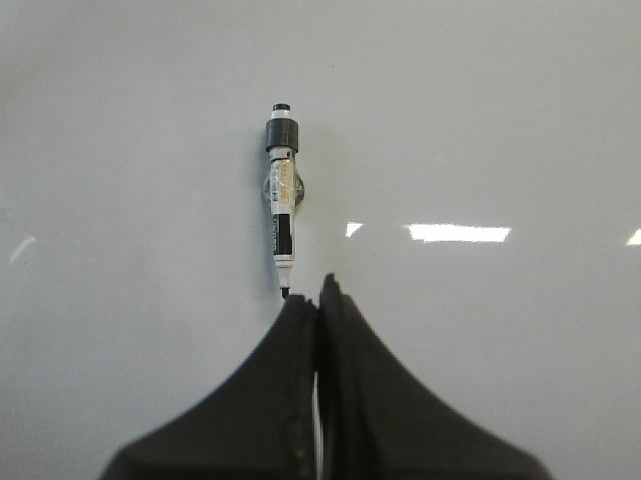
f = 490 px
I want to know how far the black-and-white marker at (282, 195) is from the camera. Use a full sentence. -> The black-and-white marker at (282, 195) has a depth from the camera of 33.8 cm.
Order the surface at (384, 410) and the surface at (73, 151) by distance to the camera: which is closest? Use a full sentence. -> Looking at the surface at (384, 410) and the surface at (73, 151), the camera sits closer to the surface at (384, 410).
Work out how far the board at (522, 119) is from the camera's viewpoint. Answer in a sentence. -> The camera's distance to the board at (522, 119) comes out to 37.4 cm.
